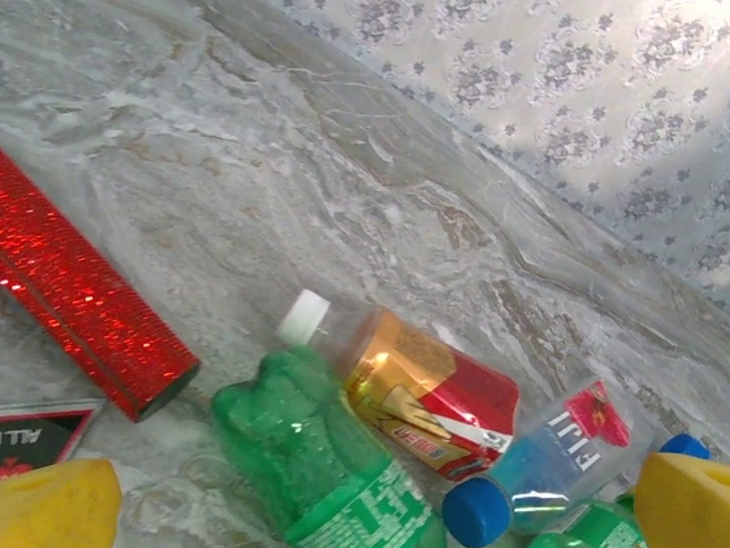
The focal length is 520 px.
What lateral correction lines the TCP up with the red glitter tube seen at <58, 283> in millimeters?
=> 135 mm left
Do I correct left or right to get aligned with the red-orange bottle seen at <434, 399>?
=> Right
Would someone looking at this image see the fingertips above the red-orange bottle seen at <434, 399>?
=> No
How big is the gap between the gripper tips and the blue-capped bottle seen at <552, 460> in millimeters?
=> 210 mm
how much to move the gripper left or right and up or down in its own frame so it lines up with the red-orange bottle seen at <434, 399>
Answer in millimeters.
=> 30 mm right and 88 mm down
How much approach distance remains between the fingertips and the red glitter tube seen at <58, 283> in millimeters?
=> 129 mm
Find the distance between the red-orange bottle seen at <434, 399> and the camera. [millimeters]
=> 258 mm
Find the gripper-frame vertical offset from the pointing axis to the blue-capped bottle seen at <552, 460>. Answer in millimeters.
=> 125 mm down
